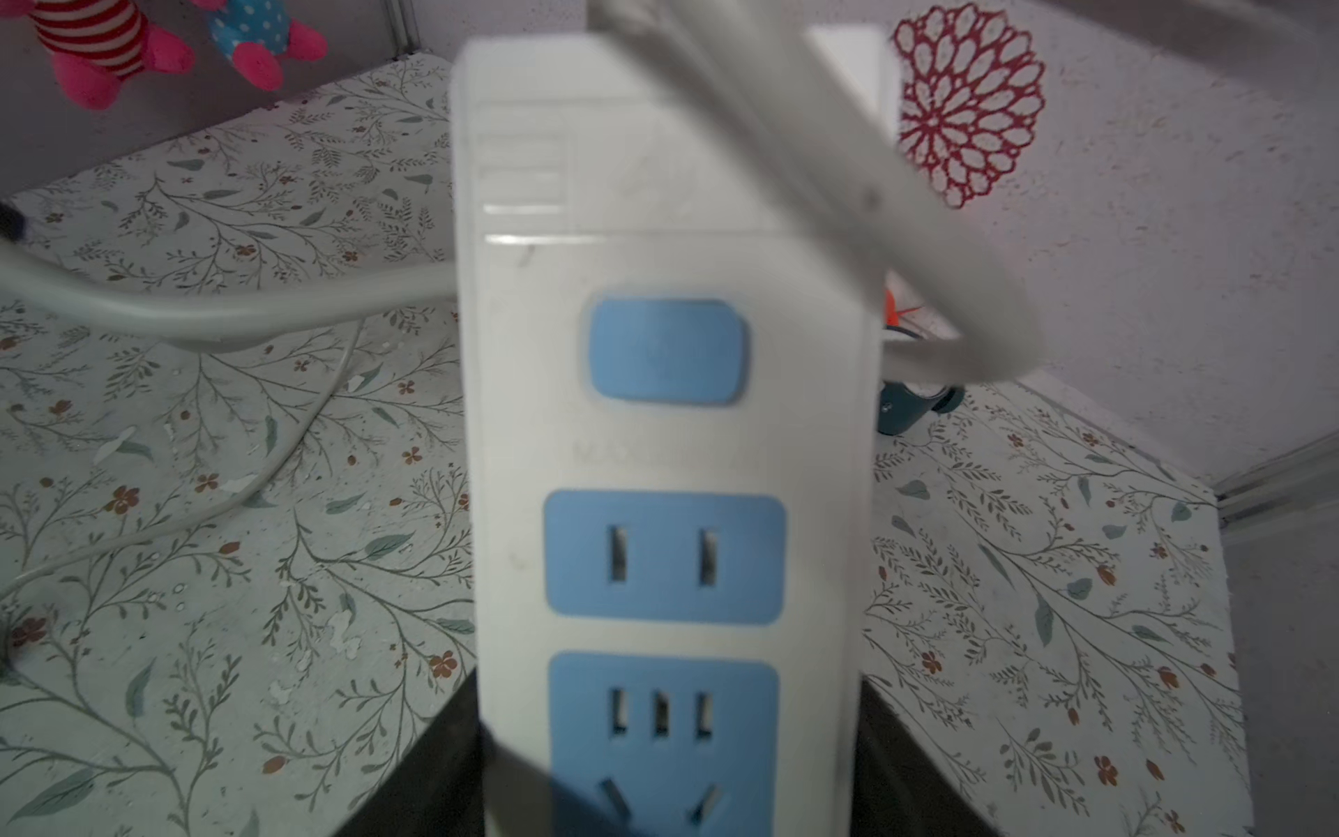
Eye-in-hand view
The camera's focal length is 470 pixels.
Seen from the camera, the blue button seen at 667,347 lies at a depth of 2.3 in.
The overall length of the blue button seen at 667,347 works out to 0.8 in.
